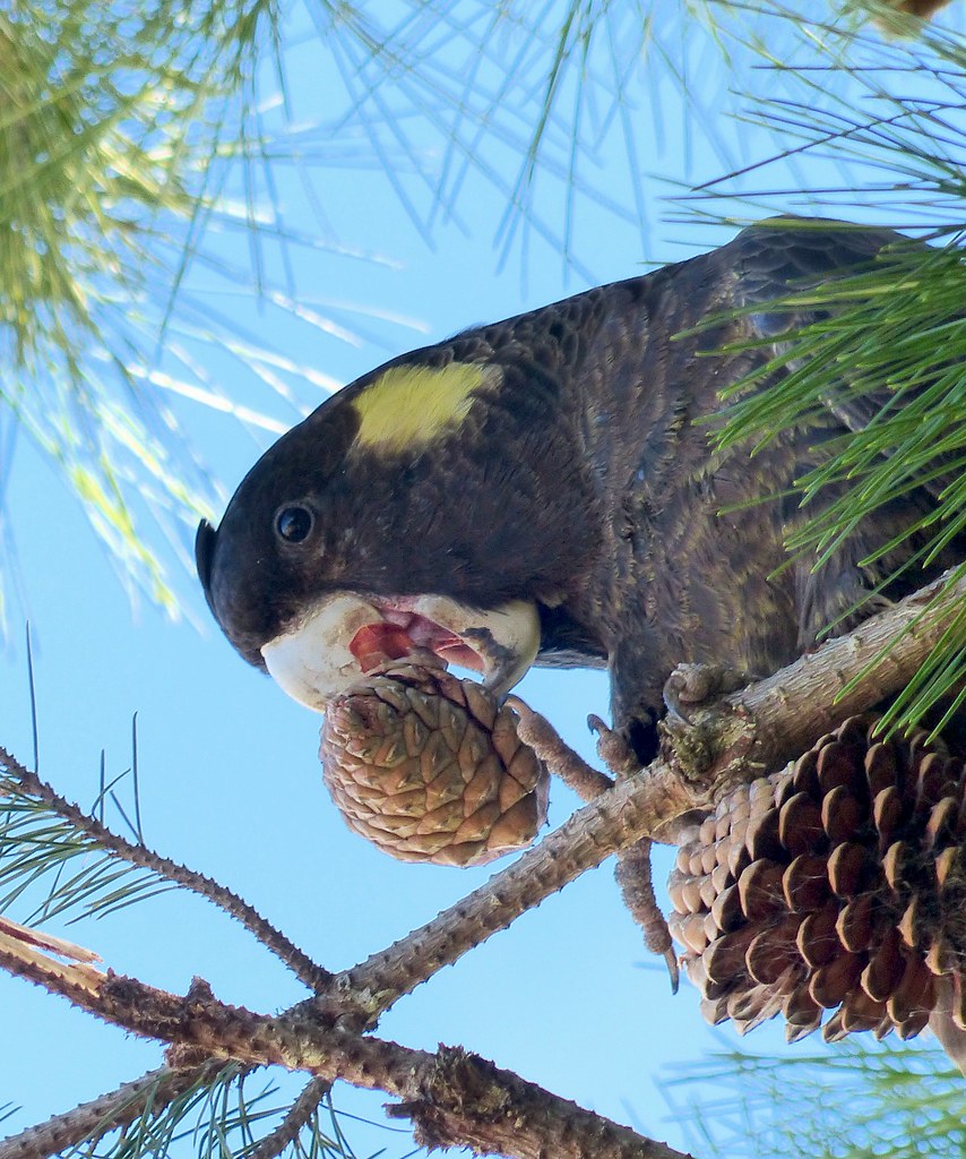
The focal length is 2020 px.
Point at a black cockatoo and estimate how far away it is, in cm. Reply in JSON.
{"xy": [557, 497], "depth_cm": 71.1}
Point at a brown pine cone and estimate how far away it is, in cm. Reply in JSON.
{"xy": [431, 769], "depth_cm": 59.1}
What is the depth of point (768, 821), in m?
0.519
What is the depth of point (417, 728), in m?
0.593
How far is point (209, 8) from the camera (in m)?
0.668
